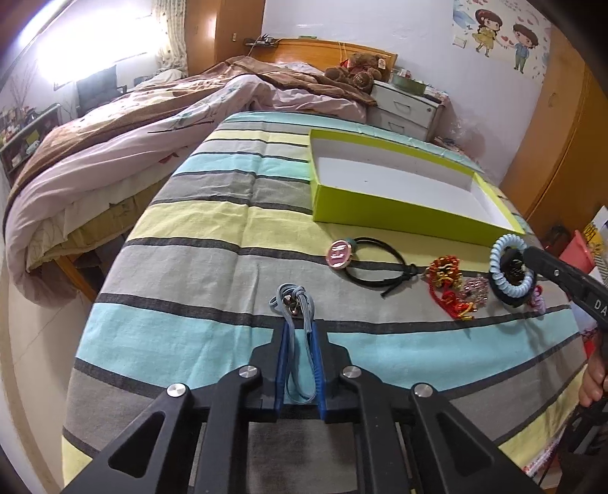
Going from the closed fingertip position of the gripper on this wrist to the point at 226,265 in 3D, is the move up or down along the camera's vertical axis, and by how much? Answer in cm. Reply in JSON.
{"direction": "up", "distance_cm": 3.5}

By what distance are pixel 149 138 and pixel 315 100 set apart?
75.7cm

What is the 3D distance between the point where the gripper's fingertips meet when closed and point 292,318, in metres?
0.008

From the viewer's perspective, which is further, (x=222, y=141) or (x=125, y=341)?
(x=222, y=141)

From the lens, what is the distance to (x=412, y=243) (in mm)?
193

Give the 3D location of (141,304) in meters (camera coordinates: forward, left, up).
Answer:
(0.120, 0.100, -0.024)

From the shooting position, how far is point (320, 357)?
0.289ft

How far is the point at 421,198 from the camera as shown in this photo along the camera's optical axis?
24.5cm

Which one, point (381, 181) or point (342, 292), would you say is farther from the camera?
point (381, 181)

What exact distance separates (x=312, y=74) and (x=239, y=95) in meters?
0.869

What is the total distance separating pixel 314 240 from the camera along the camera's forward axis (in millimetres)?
176

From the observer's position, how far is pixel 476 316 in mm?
150

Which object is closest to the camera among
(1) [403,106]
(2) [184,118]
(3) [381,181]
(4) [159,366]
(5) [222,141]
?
(4) [159,366]

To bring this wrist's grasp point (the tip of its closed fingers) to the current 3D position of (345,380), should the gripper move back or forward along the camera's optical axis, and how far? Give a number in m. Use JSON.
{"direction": "back", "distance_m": 0.057}

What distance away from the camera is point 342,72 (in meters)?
1.067

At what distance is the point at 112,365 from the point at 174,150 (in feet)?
1.979

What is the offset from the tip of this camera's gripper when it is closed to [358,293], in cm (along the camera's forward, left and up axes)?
(2.2, -3.8, 1.7)

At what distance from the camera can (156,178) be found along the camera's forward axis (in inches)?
20.19

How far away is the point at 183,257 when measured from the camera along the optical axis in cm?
14.7

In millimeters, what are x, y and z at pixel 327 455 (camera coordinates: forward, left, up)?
(86, -13, -93)

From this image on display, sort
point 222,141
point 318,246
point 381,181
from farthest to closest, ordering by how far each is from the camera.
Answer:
point 222,141 → point 381,181 → point 318,246

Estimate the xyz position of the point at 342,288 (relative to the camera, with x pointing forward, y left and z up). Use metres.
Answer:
(0.154, -0.028, -0.015)

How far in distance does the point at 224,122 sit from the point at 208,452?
0.450m

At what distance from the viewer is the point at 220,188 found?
0.652 feet

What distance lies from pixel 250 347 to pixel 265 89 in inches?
33.93

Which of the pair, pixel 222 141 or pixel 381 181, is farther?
pixel 222 141

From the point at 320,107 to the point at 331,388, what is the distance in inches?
43.70
